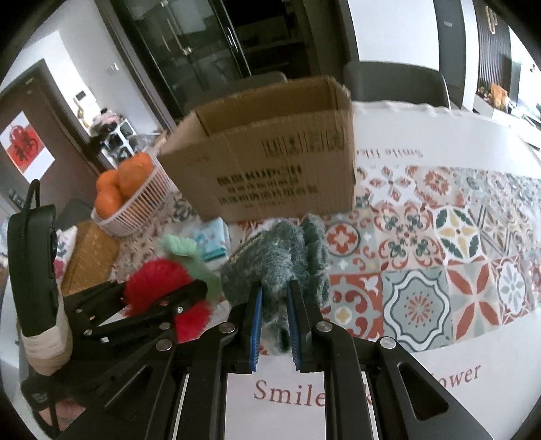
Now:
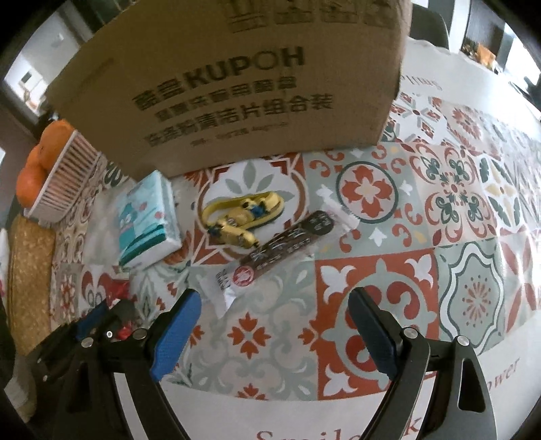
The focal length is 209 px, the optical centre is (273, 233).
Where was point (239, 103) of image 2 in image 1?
[271, 189]
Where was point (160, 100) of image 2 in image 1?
[231, 182]
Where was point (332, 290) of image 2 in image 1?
hidden
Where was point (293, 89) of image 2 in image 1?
[298, 184]
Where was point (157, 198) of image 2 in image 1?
[221, 233]
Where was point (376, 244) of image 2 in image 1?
[341, 268]
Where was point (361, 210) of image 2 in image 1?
[336, 249]
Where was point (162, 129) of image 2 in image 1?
[229, 196]
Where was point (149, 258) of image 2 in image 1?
[213, 266]
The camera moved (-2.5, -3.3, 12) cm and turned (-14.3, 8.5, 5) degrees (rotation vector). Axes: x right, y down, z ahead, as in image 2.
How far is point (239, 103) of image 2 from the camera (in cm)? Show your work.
Same point in image 1: (271, 189)
Lens distortion: too large to triangulate
Depth by eye: about 10.8 cm
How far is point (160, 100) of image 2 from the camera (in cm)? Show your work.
Same point in image 1: (231, 182)
Lens distortion: too large to triangulate
Depth by eye: about 9.3 cm
